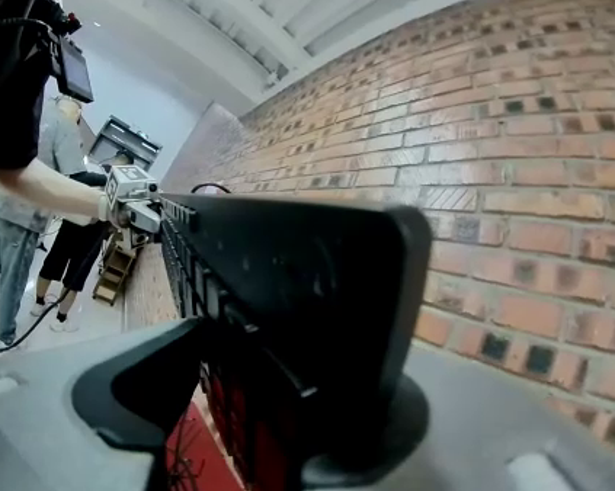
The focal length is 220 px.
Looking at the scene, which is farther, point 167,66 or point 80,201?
point 167,66

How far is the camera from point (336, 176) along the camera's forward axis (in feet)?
2.224

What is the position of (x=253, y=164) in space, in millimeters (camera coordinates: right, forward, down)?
(-289, 1142, -448)

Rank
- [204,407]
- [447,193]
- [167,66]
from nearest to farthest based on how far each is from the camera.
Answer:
[447,193]
[204,407]
[167,66]

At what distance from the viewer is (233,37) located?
4.473 ft

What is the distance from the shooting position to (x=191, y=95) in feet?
12.631

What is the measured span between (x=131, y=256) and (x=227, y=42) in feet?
8.826

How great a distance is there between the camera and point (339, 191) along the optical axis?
2.124 ft

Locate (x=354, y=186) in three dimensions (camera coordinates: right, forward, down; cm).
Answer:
(13.4, 61.6, -16.2)

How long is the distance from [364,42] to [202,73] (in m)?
1.400

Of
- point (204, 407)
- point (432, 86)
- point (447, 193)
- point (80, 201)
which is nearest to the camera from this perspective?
point (80, 201)

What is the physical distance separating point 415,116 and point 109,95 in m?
5.483

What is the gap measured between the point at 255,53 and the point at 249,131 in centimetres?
89.4

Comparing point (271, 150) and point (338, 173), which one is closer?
point (338, 173)

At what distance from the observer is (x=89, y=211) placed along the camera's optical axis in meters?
0.293

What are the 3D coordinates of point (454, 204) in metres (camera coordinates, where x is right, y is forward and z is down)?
(0.300, 0.422, -0.074)

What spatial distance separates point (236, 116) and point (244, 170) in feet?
3.945

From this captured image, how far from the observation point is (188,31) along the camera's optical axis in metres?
1.114

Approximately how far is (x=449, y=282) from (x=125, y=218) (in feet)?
1.952

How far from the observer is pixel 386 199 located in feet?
1.753

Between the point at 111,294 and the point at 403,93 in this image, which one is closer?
the point at 403,93

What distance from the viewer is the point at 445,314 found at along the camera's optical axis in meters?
0.367

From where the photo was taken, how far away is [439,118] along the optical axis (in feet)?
1.636
